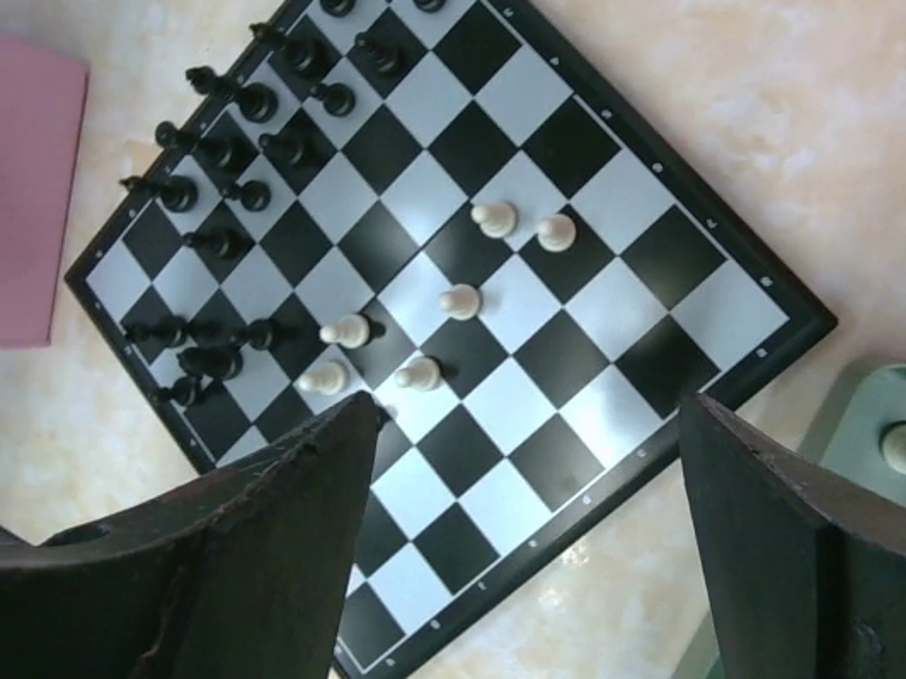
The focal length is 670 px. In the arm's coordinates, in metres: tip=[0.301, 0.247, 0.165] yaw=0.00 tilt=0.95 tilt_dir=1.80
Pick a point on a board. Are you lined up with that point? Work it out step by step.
Board: pixel (547, 422)
Where the gripper would land if lowered vertically: (627, 379)
Offset right in the image ≈ -0.034 m
Offset up in the image ≈ -0.019 m
Image right, in the arm's axes = (cos(yaw), sin(yaw)) = (cos(0.00), sin(0.00)) = (1.000, 0.000)
Image up, in the arm's axes = (-sin(yaw), cos(yaw)) = (0.000, 1.000)
Move = offset right × image right + offset up × image up = -0.034 × (1.000, 0.000) + (-0.019) × (0.000, 1.000) = (-0.034, -0.019) m
Target = tip + move = (0.301, 0.247) + (-0.034, -0.019) = (0.267, 0.228) m
Length of the move = √((-0.034)² + (-0.019)²) = 0.039 m
Lined up (within 0.02 m)? 0.039 ≥ 0.02, so no
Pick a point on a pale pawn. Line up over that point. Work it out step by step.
Pale pawn: pixel (349, 332)
Where the gripper would land if lowered vertically: (627, 379)
Offset right in the image ≈ -0.125 m
Offset up in the image ≈ 0.019 m
Image right, in the arm's axes = (cos(yaw), sin(yaw)) = (cos(0.00), sin(0.00)) = (1.000, 0.000)
Image up, in the arm's axes = (-sin(yaw), cos(yaw)) = (0.000, 1.000)
Move = offset right × image right + offset up × image up = -0.125 × (1.000, 0.000) + 0.019 × (0.000, 1.000) = (-0.125, 0.019) m
Target = tip + move = (0.301, 0.247) + (-0.125, 0.019) = (0.176, 0.266) m
Length of the move = √((-0.125)² + 0.019²) = 0.126 m
Lined up to begin with (within 0.02 m)? 0.126 ≥ 0.02, so no
